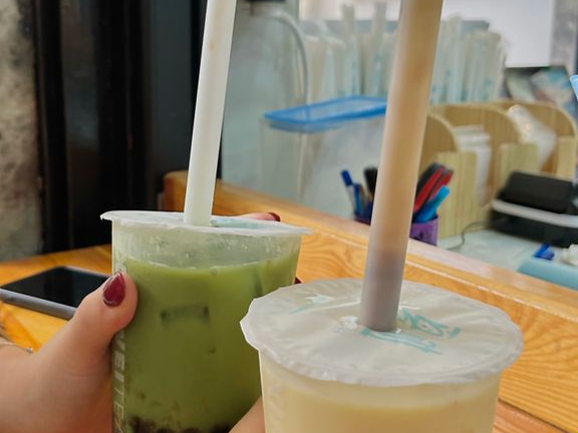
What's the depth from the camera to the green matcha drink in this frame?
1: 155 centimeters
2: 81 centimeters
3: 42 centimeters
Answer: 3
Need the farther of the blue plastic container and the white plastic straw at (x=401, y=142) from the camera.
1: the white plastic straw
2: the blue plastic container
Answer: 2
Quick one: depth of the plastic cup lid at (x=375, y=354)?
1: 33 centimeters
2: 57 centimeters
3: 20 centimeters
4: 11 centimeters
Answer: 1
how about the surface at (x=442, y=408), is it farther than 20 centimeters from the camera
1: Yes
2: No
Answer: 1
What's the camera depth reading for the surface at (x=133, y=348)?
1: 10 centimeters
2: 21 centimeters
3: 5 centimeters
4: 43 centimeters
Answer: 4
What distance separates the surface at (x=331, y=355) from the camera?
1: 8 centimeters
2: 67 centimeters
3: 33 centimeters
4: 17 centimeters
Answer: 3
